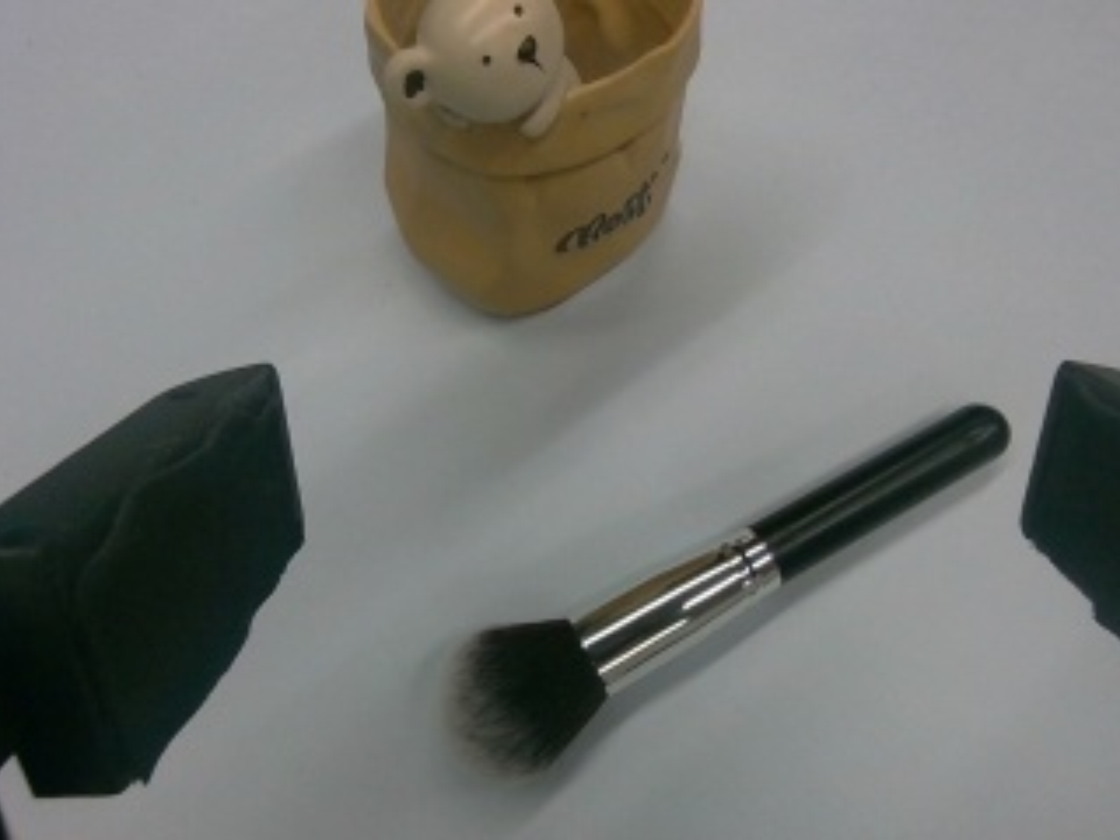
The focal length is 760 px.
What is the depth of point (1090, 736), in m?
0.187
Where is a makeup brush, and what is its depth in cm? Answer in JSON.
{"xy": [544, 670], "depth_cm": 16.8}
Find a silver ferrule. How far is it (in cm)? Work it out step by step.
Pixel: (652, 621)
Endpoints: (592, 658), (771, 555)
Apparent span = sqrt((771 - 592)^2 + (658 - 555)^2) = 207 px
True span ≈ 5.0 cm
Distance = focal length * true span / apparent span = 760 * 5.0 / 207 = 18.4 cm
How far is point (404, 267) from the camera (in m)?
0.230
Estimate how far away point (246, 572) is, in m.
0.076
